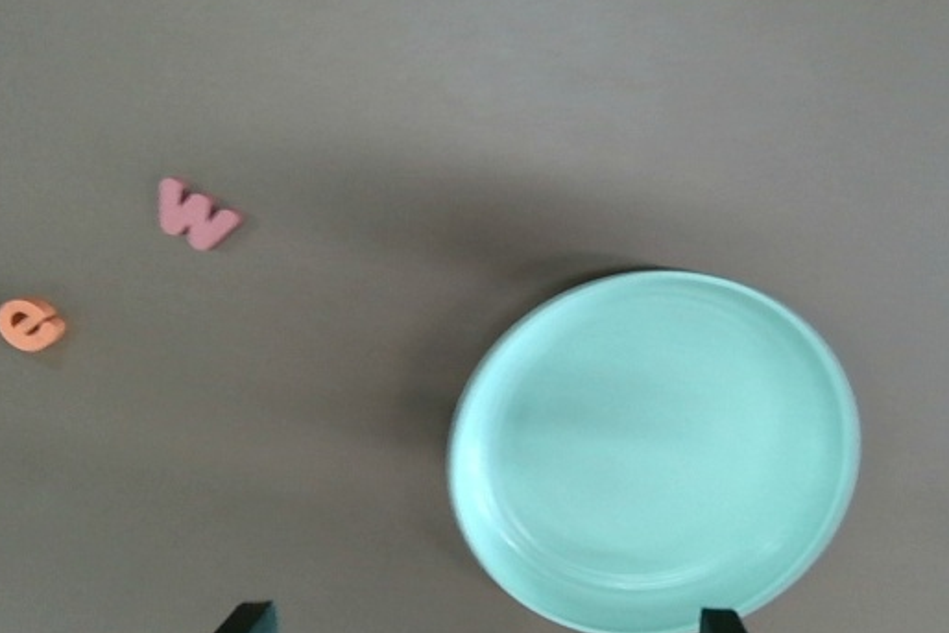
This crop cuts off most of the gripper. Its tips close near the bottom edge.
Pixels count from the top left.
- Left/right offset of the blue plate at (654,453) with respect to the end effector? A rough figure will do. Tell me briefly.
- 7 cm to the right.
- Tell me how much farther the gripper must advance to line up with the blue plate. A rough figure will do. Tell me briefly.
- Close to 20 cm.
